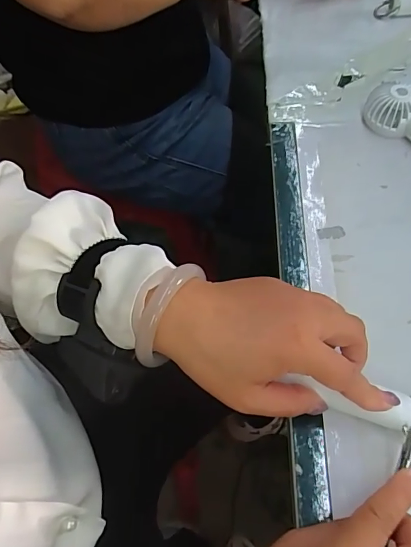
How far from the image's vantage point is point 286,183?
1.311 feet

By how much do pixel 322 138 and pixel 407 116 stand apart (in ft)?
0.270

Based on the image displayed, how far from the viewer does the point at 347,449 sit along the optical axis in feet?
0.891

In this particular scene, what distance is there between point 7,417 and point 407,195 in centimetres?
36.1

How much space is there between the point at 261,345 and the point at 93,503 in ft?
0.542

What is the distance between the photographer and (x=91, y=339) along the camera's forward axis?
0.289 m

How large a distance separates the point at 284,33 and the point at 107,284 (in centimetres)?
43.9

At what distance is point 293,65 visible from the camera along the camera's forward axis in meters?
0.499

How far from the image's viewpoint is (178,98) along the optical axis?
0.678m

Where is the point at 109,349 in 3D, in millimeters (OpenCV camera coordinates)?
(-64, 52, 287)

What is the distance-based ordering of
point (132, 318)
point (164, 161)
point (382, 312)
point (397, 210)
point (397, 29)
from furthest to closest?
point (164, 161), point (397, 29), point (397, 210), point (382, 312), point (132, 318)

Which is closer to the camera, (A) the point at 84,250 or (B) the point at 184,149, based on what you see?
(A) the point at 84,250

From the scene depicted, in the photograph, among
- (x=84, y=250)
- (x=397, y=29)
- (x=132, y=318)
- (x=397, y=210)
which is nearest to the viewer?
(x=132, y=318)

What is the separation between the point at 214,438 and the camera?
96.2 centimetres

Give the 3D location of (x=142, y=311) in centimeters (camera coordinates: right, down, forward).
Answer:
(-3.6, 2.3, 24.8)

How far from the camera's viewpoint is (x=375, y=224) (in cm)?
36.7

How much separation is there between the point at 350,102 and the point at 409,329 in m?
0.268

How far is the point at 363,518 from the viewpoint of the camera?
20.7cm

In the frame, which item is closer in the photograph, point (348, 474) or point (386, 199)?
point (348, 474)

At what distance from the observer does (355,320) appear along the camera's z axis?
265mm

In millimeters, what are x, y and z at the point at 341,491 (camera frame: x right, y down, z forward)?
(88, 142, 261)

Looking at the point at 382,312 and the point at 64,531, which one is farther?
the point at 382,312
